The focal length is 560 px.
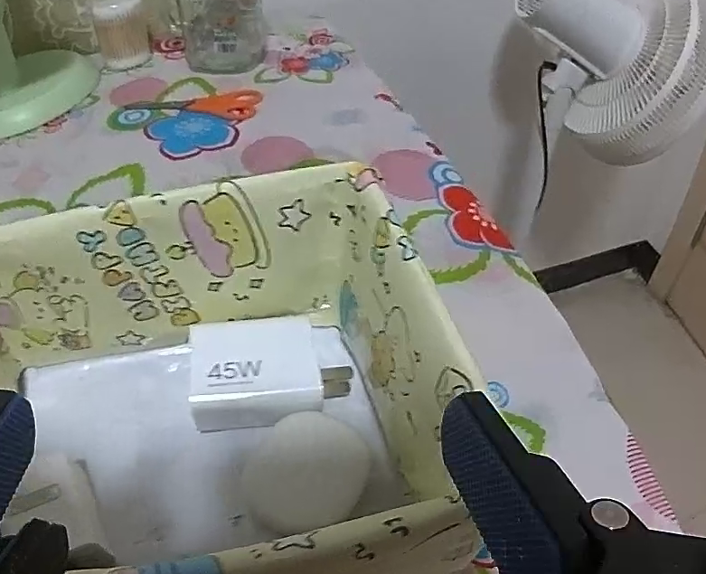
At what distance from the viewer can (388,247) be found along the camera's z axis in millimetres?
207

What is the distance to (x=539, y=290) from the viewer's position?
322 mm

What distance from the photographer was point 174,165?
399mm

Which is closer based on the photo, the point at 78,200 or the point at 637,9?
the point at 78,200

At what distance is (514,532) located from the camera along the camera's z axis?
0.086m

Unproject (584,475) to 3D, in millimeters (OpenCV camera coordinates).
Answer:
(114, 89, 240)

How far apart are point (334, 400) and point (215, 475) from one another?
0.065 meters

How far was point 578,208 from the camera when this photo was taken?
1138mm

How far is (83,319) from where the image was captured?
9.26 inches

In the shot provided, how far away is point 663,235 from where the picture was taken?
4.240 feet

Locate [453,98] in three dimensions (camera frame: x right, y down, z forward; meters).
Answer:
(0.160, -0.279, 0.805)

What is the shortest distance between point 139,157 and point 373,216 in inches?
10.63

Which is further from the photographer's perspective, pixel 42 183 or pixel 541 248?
pixel 541 248

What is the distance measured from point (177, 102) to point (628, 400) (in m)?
1.113

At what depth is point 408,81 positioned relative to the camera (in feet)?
2.495

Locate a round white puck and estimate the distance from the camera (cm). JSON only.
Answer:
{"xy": [306, 483], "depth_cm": 21.0}

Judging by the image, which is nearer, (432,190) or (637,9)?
(432,190)

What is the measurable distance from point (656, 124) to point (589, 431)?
46.5cm
